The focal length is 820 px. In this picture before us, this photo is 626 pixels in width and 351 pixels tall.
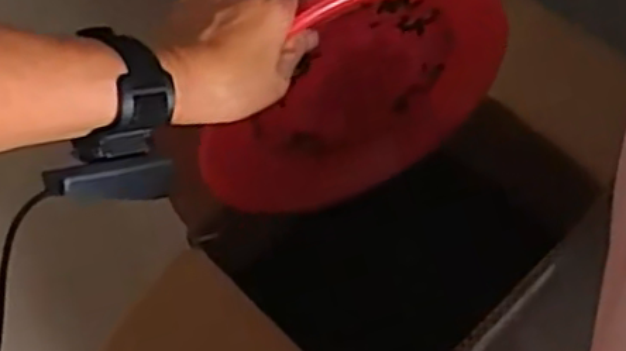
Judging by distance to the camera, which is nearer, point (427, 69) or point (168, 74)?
point (168, 74)

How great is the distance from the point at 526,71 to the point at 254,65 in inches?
15.48

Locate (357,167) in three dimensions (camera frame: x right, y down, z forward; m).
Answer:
(0.039, -0.007, 0.713)

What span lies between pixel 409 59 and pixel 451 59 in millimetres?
37

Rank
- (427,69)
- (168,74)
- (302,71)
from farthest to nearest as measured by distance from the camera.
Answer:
(427,69) → (302,71) → (168,74)

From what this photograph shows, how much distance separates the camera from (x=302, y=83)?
0.611 m

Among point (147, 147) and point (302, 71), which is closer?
point (147, 147)

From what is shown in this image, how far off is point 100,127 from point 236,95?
0.267ft

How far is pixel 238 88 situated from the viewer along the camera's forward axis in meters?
0.487

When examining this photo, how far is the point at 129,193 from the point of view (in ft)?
1.571

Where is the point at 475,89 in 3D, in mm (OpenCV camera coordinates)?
(138, -73, 693)

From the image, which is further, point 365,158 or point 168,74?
point 365,158

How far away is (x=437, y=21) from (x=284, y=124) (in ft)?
0.475

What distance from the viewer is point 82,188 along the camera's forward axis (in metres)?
0.457

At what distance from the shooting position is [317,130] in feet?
2.207

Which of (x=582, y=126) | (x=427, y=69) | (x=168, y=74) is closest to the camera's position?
(x=168, y=74)

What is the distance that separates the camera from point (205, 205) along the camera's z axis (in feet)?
2.207

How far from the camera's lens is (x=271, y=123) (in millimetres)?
641

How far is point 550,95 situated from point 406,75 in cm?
20.3

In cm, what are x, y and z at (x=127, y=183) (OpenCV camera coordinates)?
(-10.6, 0.5, 47.3)

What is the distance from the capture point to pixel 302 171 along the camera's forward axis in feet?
2.266

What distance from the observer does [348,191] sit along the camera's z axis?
72.5 cm

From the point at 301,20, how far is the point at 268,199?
20.2cm
